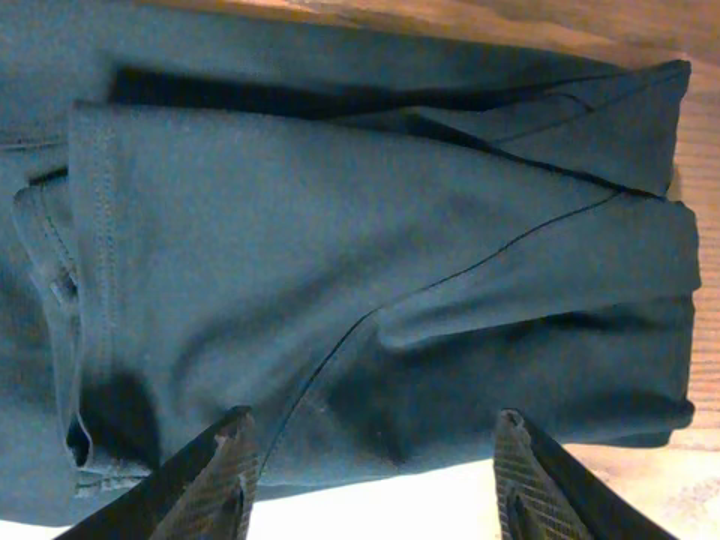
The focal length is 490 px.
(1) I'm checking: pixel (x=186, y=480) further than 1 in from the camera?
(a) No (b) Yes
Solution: b
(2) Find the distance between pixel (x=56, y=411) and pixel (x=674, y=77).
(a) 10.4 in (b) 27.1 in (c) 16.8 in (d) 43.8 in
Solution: a
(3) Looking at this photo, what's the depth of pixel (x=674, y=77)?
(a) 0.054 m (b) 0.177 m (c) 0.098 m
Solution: b
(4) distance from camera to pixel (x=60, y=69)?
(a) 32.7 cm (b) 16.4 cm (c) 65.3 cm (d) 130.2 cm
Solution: b
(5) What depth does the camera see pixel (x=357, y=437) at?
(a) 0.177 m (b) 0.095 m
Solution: a
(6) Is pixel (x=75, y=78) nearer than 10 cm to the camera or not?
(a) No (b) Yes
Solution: a
